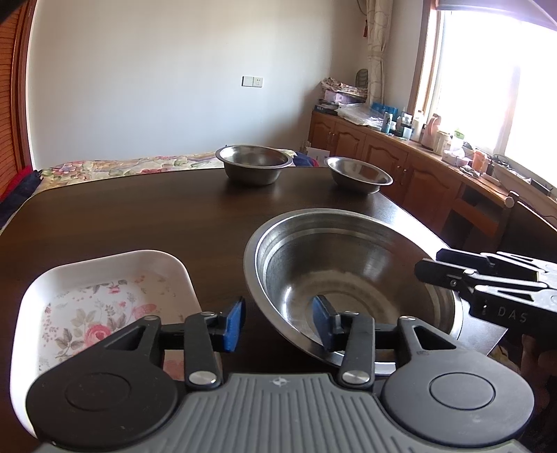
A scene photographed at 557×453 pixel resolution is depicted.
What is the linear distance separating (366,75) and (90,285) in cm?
243.7

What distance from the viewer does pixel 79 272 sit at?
16.5cm

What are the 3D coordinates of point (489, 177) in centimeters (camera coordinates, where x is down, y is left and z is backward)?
(-35.3, -114.7, -104.3)

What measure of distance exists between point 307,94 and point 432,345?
2.328m

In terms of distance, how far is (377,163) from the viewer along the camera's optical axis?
4.974 feet

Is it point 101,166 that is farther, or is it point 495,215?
point 101,166

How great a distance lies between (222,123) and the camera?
1883mm

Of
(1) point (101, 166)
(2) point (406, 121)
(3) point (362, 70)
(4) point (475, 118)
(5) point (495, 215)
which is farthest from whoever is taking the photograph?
(3) point (362, 70)

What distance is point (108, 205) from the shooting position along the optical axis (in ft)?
1.003

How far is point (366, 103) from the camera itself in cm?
181.0

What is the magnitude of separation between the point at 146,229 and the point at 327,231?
20.2cm

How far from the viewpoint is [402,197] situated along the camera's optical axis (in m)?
1.365

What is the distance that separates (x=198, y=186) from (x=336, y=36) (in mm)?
2260

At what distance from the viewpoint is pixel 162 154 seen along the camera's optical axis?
5.998 ft

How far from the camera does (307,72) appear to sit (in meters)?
1.862

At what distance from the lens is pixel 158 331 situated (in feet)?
0.276

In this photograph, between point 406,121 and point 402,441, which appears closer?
point 402,441

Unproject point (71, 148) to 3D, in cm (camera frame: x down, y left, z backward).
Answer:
(-73.4, 163.9, -143.4)

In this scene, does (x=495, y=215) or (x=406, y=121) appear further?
(x=406, y=121)

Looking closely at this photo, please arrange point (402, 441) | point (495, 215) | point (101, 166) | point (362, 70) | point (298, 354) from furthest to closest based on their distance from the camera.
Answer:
point (362, 70) > point (101, 166) > point (495, 215) > point (298, 354) > point (402, 441)

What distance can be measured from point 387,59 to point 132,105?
2.022m

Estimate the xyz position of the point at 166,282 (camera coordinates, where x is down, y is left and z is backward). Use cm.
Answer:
(3.4, 9.5, -20.0)

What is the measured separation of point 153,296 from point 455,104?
201.1 centimetres
